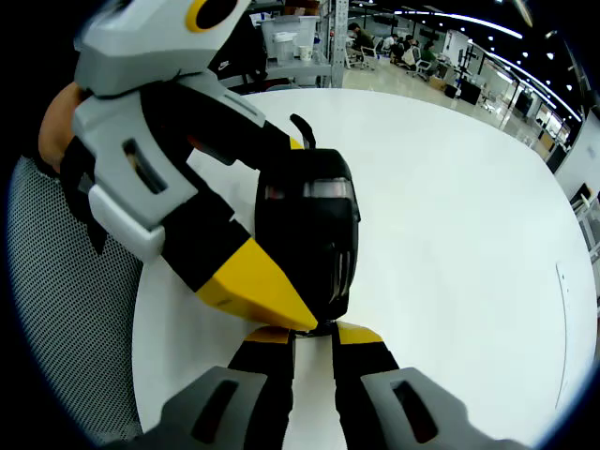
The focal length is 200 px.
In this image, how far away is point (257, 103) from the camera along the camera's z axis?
0.32 meters

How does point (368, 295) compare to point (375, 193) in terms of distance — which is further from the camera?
point (375, 193)

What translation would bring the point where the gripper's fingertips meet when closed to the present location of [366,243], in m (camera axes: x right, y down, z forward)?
(0.045, -0.051, 0.032)

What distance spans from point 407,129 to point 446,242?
0.671ft

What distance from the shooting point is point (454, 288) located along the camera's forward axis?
0.13m

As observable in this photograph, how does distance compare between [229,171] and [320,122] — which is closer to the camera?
[229,171]

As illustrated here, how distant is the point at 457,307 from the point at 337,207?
14.4cm

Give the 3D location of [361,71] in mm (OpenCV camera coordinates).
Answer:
(1090, -3165, 2916)

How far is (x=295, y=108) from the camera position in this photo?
0.961 ft

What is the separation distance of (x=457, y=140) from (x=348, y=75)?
3.56 m

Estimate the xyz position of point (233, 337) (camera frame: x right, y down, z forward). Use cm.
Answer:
(-5.2, 7.6, 12.0)

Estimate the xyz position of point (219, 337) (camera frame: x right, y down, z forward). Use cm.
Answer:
(-6.3, 7.8, 11.9)

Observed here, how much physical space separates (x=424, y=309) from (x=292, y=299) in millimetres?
116

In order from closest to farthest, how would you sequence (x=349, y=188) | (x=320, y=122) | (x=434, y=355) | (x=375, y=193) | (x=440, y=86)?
(x=349, y=188)
(x=434, y=355)
(x=375, y=193)
(x=320, y=122)
(x=440, y=86)

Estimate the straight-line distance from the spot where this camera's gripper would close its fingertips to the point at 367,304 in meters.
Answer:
0.04

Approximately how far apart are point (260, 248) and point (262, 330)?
52mm

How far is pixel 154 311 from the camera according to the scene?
0.12 meters

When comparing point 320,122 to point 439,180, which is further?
point 320,122

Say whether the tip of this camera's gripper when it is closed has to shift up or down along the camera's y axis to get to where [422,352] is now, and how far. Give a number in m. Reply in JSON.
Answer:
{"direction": "down", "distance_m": 0.029}

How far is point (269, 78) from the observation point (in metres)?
0.67

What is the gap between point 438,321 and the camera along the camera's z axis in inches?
4.71

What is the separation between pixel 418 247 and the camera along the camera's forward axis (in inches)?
6.05

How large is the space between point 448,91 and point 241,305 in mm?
4897

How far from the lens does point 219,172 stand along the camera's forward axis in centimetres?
20.8

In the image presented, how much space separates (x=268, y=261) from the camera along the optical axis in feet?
0.22

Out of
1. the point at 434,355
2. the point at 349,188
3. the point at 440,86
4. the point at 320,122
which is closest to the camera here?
the point at 349,188

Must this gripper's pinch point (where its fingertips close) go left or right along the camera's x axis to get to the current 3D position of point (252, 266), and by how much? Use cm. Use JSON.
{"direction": "left", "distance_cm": 2.2}
